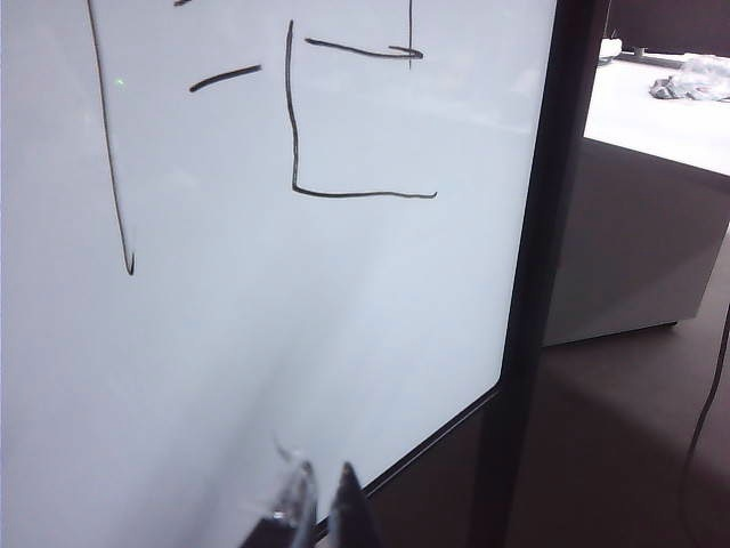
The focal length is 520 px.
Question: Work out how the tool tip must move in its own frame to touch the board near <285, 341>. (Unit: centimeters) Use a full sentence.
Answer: The TCP reaches the board near <285, 341> after a tool-frame translation of 3.9 cm to the left, 8.2 cm down and 15.4 cm forward.

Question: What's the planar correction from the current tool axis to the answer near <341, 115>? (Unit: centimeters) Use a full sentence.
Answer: In the tool frame, pointing the fingers straight at the answer near <341, 115> calls for a shift of 0.8 cm to the left and 2.8 cm up.

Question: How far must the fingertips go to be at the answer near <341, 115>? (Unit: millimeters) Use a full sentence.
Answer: The answer near <341, 115> lies roughly 181 mm from the fingertips.

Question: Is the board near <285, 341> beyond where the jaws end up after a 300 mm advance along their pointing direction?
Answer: no

